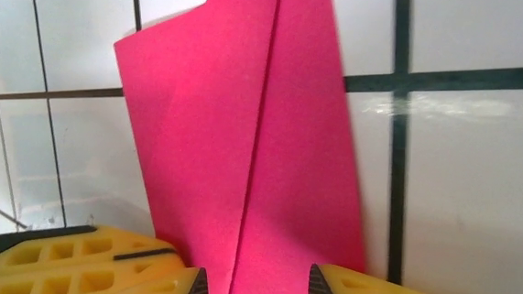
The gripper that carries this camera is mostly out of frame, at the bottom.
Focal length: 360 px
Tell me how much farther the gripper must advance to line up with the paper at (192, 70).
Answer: about 0.052 m
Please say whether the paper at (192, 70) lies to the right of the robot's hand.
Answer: no
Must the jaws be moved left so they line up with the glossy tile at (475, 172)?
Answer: no
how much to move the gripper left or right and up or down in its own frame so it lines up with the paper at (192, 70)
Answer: left 0.022 m, up 0.043 m
